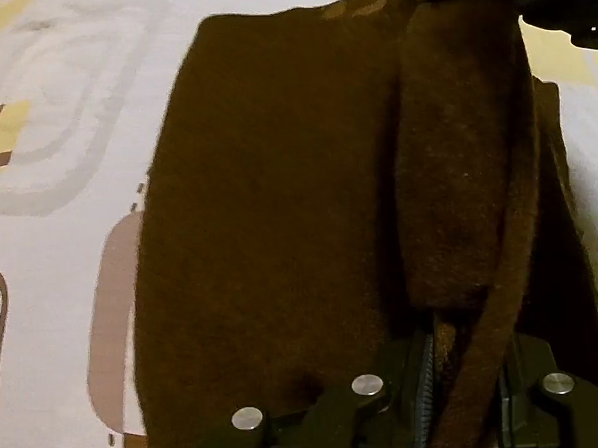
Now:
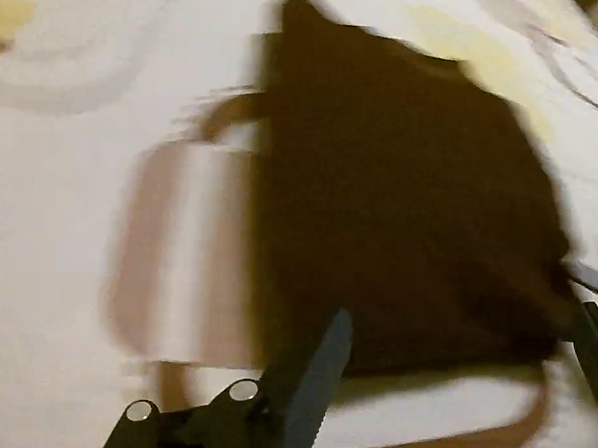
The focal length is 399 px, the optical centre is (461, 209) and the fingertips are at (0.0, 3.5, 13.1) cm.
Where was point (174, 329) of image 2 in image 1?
[130, 404]
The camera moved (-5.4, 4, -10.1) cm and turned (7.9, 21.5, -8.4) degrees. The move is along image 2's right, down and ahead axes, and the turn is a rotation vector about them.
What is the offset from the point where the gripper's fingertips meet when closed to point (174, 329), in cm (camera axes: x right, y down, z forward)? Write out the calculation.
In image 1: (130, 404)
Lens distortion: too large to triangulate
Depth by eye ≈ 12.9 cm
Right of the camera ≈ -12.0 cm
Down from the camera ≈ 5.0 cm
From the fingertips = (right, down, depth) − fingertips = (-12.0, 5.0, 12.9) − (0.0, 3.5, 13.1) = (-12.0, 1.5, -0.2) cm
Would closing now pinch that exact spot? no
